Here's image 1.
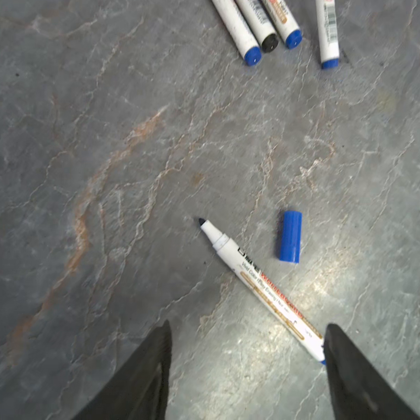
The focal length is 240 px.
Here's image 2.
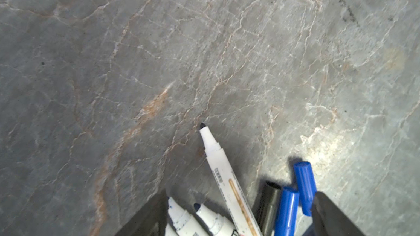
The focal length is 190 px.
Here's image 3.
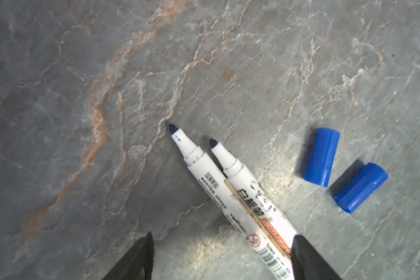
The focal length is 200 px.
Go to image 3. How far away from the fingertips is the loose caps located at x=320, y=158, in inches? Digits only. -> 3.2
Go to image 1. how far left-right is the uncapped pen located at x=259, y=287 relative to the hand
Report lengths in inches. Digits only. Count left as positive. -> -0.5
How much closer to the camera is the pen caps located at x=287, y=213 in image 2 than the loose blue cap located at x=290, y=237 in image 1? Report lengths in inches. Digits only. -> 1.2
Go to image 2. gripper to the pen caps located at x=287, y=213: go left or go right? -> right
